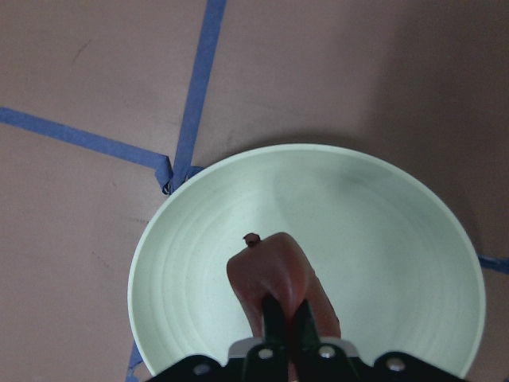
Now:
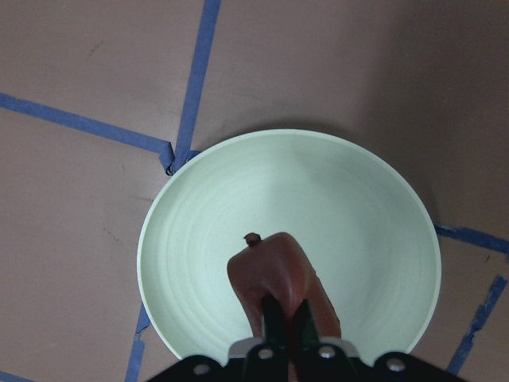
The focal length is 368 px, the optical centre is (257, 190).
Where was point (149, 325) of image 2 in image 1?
[143, 361]
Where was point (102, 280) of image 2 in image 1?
[91, 310]
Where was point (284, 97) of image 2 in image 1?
[300, 105]
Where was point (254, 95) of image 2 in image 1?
[265, 103]
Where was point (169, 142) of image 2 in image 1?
[166, 157]
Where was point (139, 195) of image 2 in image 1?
[132, 215]
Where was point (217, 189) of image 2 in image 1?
[221, 211]
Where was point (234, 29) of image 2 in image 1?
[243, 25]
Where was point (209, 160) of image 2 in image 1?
[212, 179]
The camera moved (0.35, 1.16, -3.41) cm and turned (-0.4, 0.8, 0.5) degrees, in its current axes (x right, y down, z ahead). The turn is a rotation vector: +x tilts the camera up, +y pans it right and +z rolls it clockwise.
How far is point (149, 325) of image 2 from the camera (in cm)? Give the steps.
Match in image 1: (143, 361)
Lens distortion: small
Corrected for the turn = (143, 361) rotated by (0.4, -0.8, -0.5) degrees = (139, 360)
Shift in y = 360 − 325 = 35 px
Pixels from centre = 360 − 190 = 170 px
Depth = (focal length × move down − pixels from centre × move ahead) ÷ shift = (368 × 1.16 − 170 × (-3.41)) ÷ 35 = (426.88 − (-579.7)) ÷ 35 = 1006.58 ÷ 35 = 28.8 cm
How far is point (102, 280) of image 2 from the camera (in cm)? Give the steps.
Match in image 1: (91, 310)
Lens distortion: small
Corrected for the turn = (91, 310) rotated by (0.4, -0.8, -0.5) degrees = (86, 309)
Shift in y = 309 − 280 = 29 px
Pixels from centre = 309 − 190 = 119 px
Depth = (focal length × move down − pixels from centre × move ahead) ÷ shift = (368 × 1.16 − 119 × (-3.41)) ÷ 29 = (426.88 − (-405.79)) ÷ 29 = 832.67 ÷ 29 = 28.7 cm
